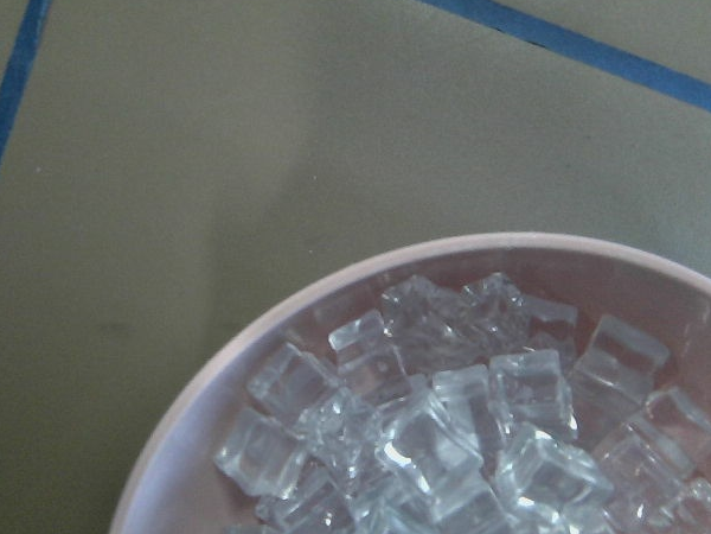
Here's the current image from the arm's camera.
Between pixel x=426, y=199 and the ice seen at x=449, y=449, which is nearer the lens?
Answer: The ice seen at x=449, y=449 is nearer the lens.
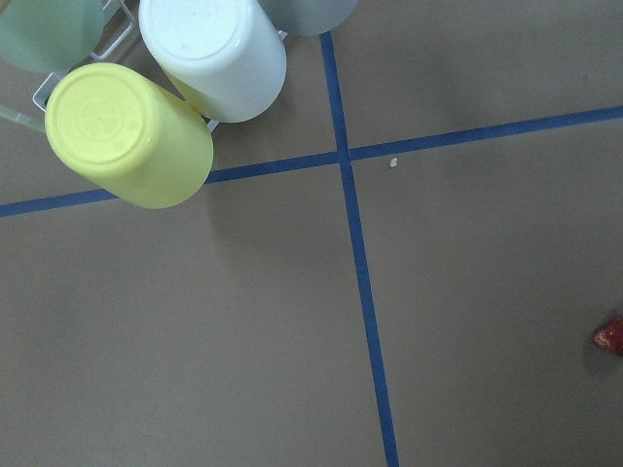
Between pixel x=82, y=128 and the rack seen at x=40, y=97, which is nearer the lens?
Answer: Pixel x=82, y=128 is nearer the lens.
